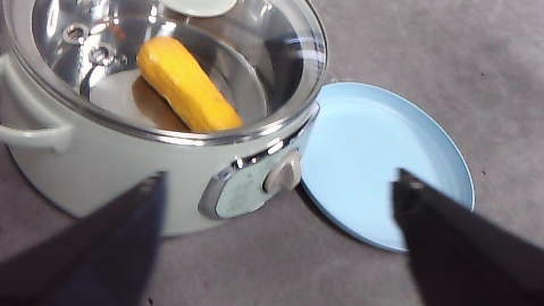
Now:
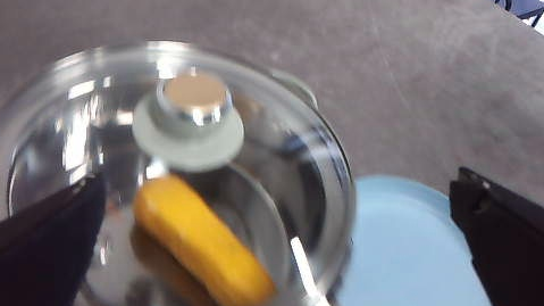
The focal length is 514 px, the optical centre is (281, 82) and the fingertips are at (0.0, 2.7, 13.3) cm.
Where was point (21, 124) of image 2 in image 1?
out of view
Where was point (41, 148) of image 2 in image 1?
out of view
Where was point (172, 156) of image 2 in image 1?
[172, 1]
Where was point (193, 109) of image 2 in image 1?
out of view
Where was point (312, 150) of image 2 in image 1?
[298, 33]
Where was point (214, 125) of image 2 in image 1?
out of view
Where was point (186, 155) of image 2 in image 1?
[185, 2]
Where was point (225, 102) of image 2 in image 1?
out of view
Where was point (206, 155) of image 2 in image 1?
[202, 5]
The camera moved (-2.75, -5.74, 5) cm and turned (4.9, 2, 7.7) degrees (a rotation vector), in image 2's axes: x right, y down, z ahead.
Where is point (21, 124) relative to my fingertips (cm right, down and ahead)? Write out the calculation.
In image 1: out of view, so can't triangulate
Estimated depth ~ 33.9 cm
Right of the camera ~ -17.0 cm
Down from the camera ~ 2.7 cm
Offset = (right, down, depth) - fingertips = (-17.0, 2.7, 33.9) - (0.0, 2.7, 13.3) = (-17.0, 0.0, 20.6) cm
Between the fingers? no
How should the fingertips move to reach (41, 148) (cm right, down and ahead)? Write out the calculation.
In image 1: out of view, so can't triangulate
Estimated depth ~ 34.5 cm
Right of the camera = (x - centre x) * depth / focal length = (41 - 281) * 34.5 / 514 = -16.1 cm
Down from the camera = (y - centre y) * depth / focal length = (148 - 82) * 34.5 / 514 = 4.4 cm
Offset = (right, down, depth) - fingertips = (-16.1, 4.4, 34.5) - (0.0, 2.7, 13.3) = (-16.1, 1.7, 21.2) cm
Between the fingers? no
